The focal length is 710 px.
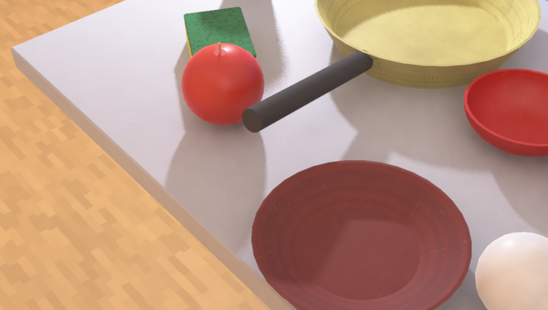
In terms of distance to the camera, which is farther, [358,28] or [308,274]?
[358,28]

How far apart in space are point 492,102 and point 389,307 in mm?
270

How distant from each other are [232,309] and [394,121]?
970 mm

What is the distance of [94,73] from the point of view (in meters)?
0.763

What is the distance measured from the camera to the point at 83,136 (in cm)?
200.9

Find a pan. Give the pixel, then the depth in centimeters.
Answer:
(407, 41), 78.5 centimeters

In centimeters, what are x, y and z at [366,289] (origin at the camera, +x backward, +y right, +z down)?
(-53.9, 7.0, 10.2)

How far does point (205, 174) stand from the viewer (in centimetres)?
64.3

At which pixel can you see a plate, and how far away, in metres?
(361,239), 0.575 metres

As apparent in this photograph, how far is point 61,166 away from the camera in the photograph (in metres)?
1.919

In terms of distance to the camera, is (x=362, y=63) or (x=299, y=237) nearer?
(x=299, y=237)

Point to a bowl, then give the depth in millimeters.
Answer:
(510, 110), 691 millimeters

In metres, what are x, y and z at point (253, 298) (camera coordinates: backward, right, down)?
(-1.580, -0.045, 0.319)

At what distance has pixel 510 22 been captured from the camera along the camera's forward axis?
790 millimetres

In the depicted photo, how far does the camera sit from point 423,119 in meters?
0.692

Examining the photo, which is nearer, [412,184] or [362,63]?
[412,184]

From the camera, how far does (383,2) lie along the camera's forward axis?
848mm

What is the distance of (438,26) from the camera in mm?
806

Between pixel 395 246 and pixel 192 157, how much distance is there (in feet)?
0.682

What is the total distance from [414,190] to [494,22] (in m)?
0.309
